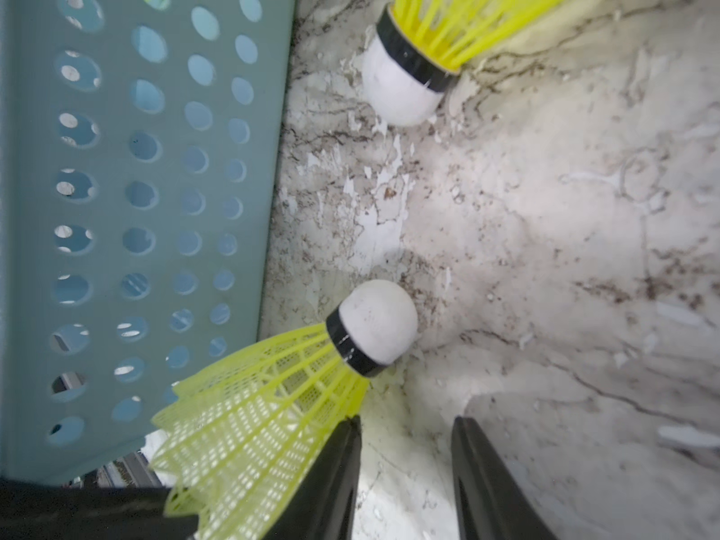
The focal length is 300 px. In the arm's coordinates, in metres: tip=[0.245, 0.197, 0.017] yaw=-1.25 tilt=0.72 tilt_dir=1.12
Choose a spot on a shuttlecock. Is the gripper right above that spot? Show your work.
Shuttlecock: pixel (433, 34)
Going straight down, the gripper lands at: (421, 421)
Error right in the picture ≈ 0.015 m
Error up in the picture ≈ 0.109 m
Picture right, in the arm's axes = (cos(yaw), sin(yaw)) = (cos(-1.25), sin(-1.25)) = (0.315, -0.949)
Picture up, in the arm's axes = (-sin(yaw), cos(yaw)) = (0.949, 0.315)
Move = error right × picture right + error up × picture up = 0.015 × (0.315, -0.949) + 0.109 × (0.949, 0.315) = (0.108, 0.020) m
New position = tip + move = (0.245, 0.197) + (0.108, 0.020) = (0.353, 0.217) m
Distance to move = √(0.108² + 0.020²) = 0.110 m
Lined up (within 0.02 m)? 0.110 ≥ 0.02, so no
